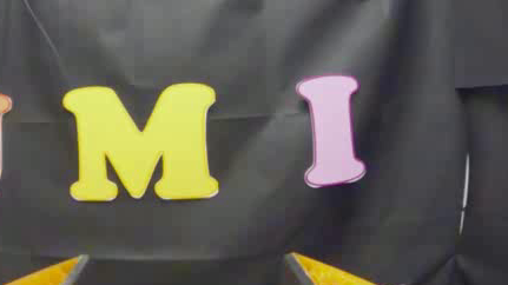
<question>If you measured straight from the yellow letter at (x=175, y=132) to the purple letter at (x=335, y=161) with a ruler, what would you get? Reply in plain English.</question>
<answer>Approximately 0.401m.</answer>
